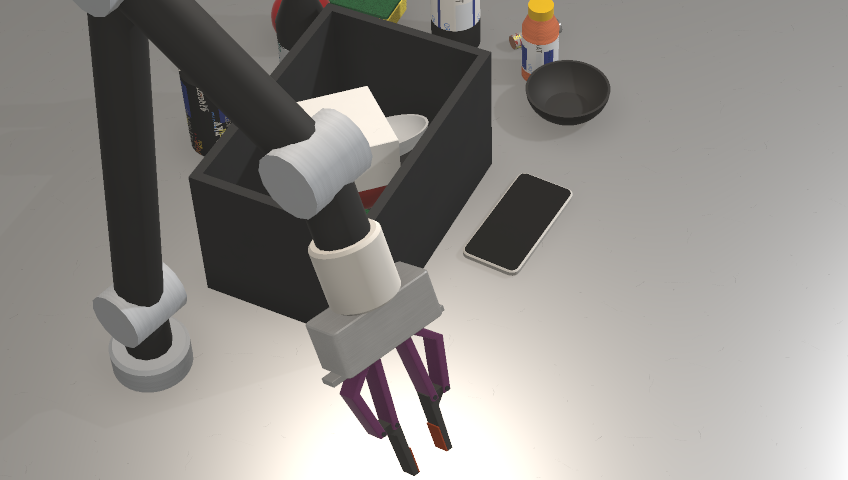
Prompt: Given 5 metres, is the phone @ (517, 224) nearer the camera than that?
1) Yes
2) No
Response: 1

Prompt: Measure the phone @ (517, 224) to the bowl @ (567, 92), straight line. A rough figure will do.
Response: 0.2 metres.

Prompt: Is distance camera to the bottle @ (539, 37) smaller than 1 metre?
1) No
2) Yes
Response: 1

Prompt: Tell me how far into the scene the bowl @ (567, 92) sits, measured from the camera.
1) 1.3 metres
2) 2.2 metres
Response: 2

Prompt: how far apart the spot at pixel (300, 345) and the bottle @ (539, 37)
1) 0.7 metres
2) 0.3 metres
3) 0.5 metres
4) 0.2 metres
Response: 3

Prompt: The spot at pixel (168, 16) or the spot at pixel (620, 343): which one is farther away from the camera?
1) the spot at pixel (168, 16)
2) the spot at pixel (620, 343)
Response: 2

